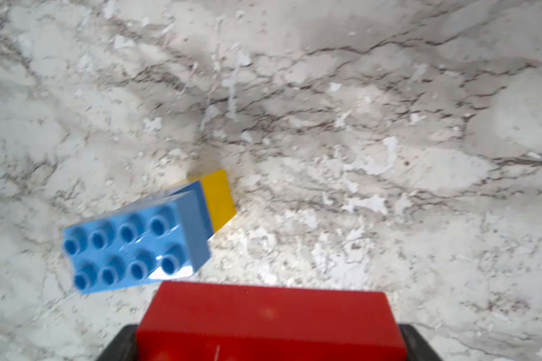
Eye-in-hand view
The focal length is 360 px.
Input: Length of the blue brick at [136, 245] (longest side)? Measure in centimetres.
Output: Maybe 6.6 cm.
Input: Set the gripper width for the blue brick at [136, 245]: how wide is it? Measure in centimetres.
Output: Approximately 3.3 cm.
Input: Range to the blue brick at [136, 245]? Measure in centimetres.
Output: Somewhere near 15.9 cm.
